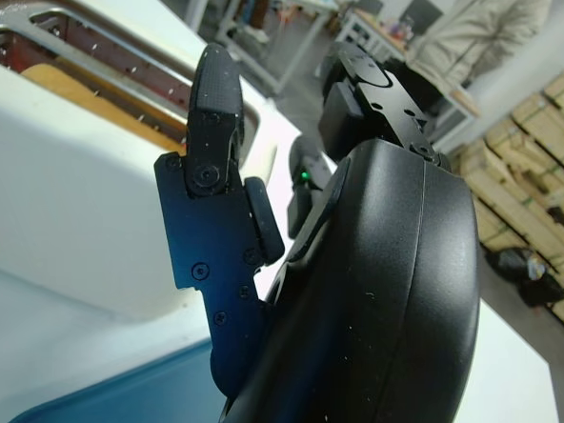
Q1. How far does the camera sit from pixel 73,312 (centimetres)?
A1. 21.4 cm

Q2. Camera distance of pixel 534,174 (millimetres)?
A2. 2511 mm

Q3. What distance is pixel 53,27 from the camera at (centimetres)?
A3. 17.4 cm

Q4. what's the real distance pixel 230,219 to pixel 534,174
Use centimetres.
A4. 331.3 cm

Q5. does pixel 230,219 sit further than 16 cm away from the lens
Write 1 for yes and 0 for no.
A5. 0

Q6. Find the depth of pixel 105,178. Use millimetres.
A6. 134 mm

